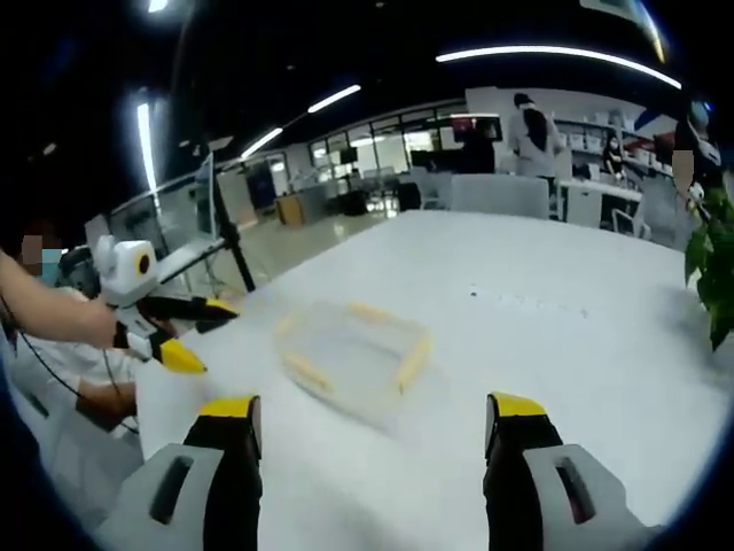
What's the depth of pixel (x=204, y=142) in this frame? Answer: Somewhere near 21.9 inches.
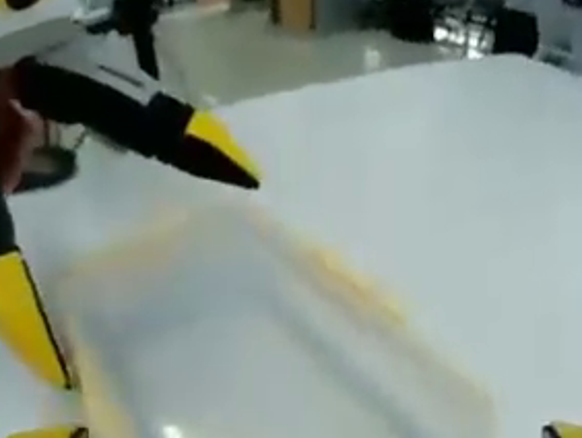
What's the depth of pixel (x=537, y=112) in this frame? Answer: Somewhere near 21.3 inches.
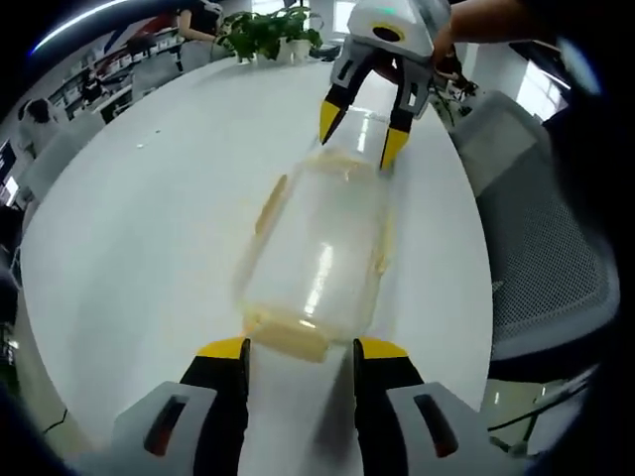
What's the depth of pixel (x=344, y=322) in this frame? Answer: Somewhere near 5.7 inches.
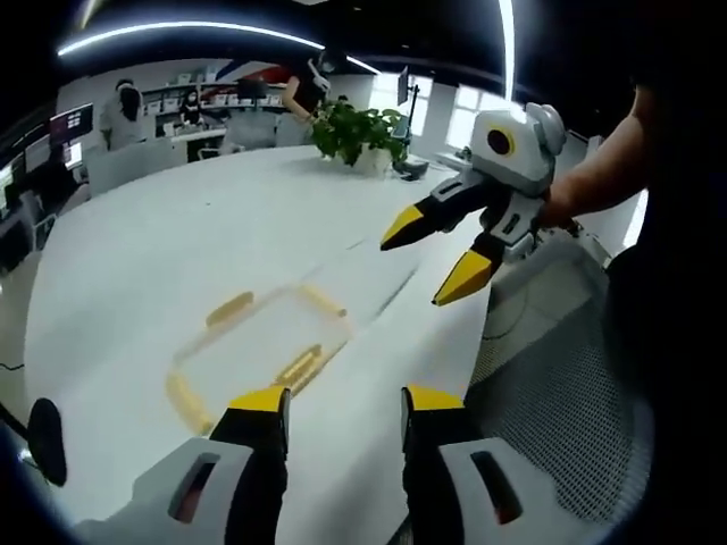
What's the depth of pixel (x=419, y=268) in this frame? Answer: Somewhere near 15.4 inches.
